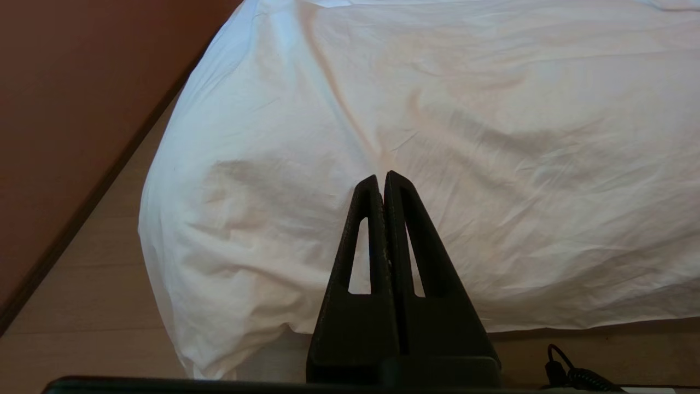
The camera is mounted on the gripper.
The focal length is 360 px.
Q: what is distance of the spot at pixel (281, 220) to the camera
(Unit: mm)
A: ~375 mm.
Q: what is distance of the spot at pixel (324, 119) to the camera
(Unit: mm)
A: ~362 mm.
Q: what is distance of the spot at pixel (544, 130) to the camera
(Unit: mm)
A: ~350 mm.
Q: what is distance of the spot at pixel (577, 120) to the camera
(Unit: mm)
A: ~350 mm.
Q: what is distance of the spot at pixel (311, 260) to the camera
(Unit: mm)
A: ~377 mm.
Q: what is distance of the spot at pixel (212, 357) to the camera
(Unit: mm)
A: ~362 mm.
